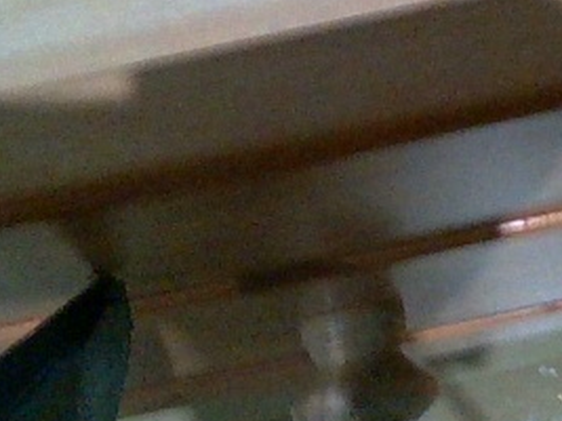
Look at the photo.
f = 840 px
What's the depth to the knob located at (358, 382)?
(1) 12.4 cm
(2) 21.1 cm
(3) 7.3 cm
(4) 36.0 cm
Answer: (1)
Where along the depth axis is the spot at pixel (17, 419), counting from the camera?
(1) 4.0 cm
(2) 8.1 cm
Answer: (2)
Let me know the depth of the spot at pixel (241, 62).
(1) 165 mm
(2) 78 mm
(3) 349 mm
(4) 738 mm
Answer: (2)
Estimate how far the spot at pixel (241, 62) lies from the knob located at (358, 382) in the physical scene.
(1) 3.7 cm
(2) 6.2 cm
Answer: (2)
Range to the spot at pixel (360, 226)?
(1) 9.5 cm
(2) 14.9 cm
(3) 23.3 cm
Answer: (1)
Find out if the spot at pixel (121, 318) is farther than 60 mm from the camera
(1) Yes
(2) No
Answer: (1)
